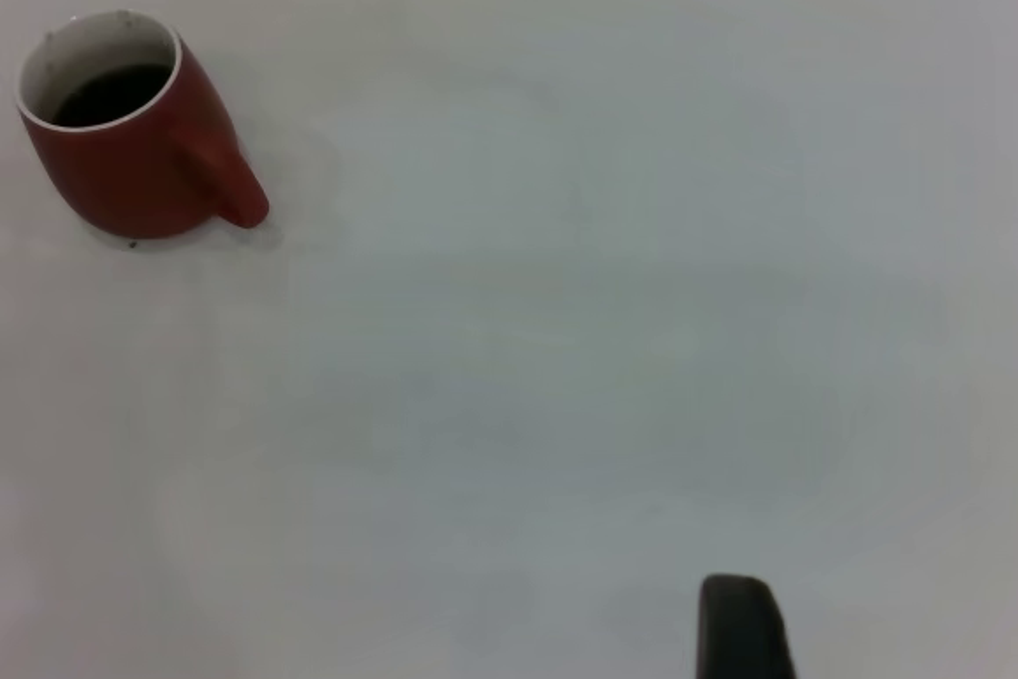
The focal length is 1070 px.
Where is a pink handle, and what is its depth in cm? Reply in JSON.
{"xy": [243, 206], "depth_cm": 56.1}
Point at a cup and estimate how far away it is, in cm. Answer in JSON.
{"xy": [150, 171], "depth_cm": 53.7}
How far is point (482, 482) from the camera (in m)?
0.509
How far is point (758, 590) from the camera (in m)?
0.483
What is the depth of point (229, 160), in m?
0.546
